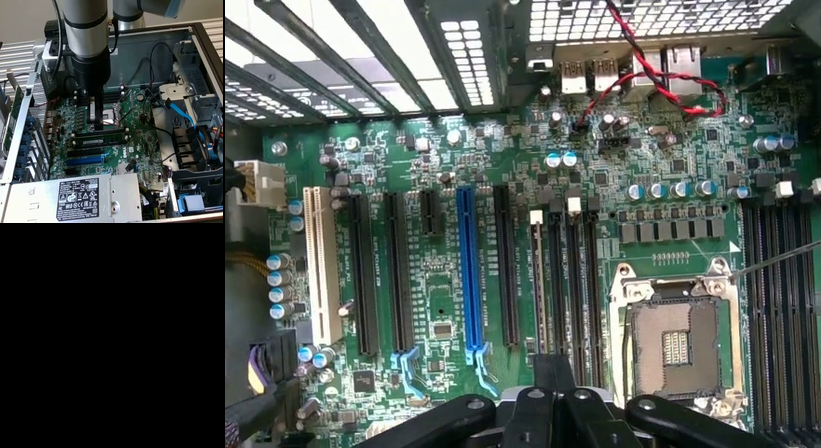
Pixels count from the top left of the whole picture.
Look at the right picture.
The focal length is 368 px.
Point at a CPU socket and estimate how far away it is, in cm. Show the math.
Pixel: (676, 340)
Edges: (610, 335), (740, 327)
Size in pixels = √((740 - 610)² + (335 - 327)²) = 130 px
Actual size ≈ 7.8 cm
Distance = focal length · actual size / size in pixels = 368 · 7.8 / 130 = 22.1 cm
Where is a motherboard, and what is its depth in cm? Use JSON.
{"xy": [440, 308], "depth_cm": 21.2}
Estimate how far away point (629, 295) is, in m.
0.21
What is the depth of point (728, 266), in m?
0.21
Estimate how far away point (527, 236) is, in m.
0.21
